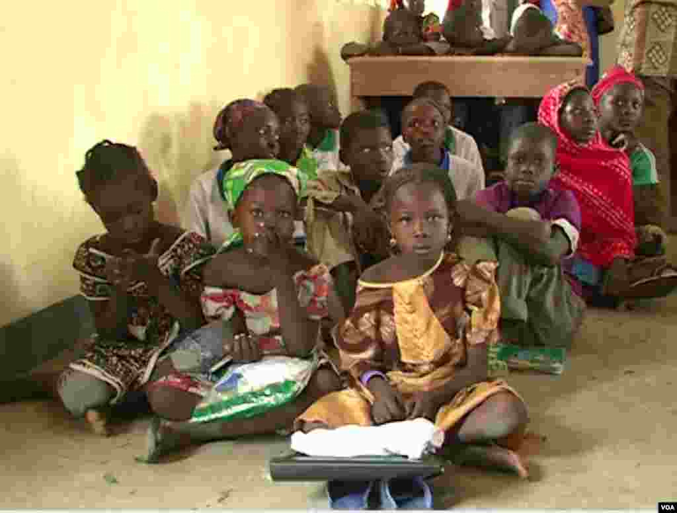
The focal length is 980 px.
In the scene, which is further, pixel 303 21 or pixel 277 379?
pixel 303 21

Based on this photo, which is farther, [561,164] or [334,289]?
[561,164]

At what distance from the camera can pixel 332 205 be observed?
108 inches

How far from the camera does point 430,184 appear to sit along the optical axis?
77.4 inches

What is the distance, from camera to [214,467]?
76.7 inches

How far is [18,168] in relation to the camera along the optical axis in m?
2.50

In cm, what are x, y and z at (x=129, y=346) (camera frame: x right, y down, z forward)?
(-49, 21, 230)

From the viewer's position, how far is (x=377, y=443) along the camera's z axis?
1.75 metres

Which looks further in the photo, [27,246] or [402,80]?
[402,80]

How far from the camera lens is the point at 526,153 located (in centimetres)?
264

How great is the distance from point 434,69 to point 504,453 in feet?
9.00

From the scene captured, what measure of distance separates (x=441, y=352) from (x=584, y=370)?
2.31 feet

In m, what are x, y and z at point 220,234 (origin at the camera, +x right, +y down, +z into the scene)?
(-0.33, -0.06, 2.76)

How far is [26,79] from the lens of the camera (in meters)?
2.51

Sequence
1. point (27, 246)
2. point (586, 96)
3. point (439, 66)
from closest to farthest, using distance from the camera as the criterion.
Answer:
1. point (27, 246)
2. point (586, 96)
3. point (439, 66)

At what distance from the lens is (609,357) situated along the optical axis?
266 cm

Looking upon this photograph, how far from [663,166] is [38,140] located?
9.23 feet

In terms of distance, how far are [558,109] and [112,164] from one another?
1535 mm

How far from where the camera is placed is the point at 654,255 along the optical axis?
133 inches

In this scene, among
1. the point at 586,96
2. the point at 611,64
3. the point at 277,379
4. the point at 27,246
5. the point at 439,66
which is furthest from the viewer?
the point at 611,64

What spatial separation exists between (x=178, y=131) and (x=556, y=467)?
1847 mm

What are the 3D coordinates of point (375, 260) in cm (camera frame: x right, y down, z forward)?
(11, 1, 284)

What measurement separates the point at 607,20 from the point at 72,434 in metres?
3.93
